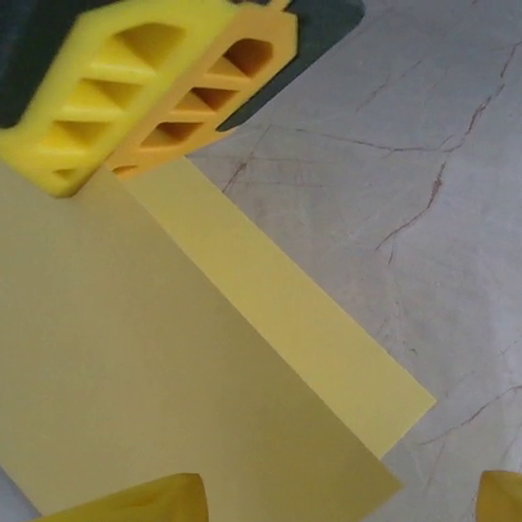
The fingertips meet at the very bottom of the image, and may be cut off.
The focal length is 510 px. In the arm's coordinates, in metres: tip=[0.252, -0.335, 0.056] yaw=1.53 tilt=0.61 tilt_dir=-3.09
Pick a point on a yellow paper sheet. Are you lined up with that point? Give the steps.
Yellow paper sheet: pixel (108, 362)
Where the gripper would land if it went straight down: (340, 500)
Offset right in the image ≈ -0.049 m
Offset up in the image ≈ 0.026 m
Image right, in the arm's axes = (cos(yaw), sin(yaw)) = (cos(1.53), sin(1.53)) = (0.041, 0.999)
Image up, in the arm's axes = (-sin(yaw), cos(yaw)) = (-0.999, 0.041)
Move = offset right × image right + offset up × image up = -0.049 × (0.041, 0.999) + 0.026 × (-0.999, 0.041) = (-0.028, -0.048) m
Target = tip + move = (0.252, -0.335) + (-0.028, -0.048) = (0.224, -0.383) m
Length of the move = √((-0.028)² + (-0.048)²) = 0.056 m
Lined up (within 0.02 m)? 0.056 ≥ 0.02, so no
